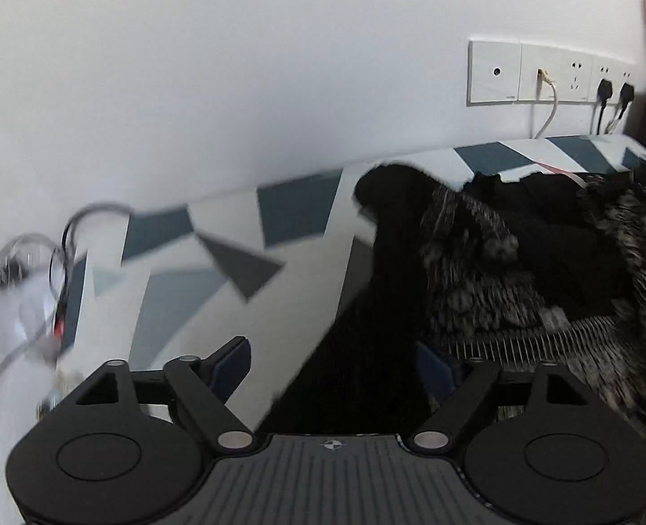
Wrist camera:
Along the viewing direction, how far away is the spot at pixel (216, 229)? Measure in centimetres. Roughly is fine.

37 cm or so.

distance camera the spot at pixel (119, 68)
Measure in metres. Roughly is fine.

About 0.28 m.

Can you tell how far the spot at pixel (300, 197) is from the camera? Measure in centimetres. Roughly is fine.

Around 39 cm.

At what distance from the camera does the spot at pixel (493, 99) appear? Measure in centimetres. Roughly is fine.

Somewhere near 38 cm.

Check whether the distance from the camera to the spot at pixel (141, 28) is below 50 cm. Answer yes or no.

yes

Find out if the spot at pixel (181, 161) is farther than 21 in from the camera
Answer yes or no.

no

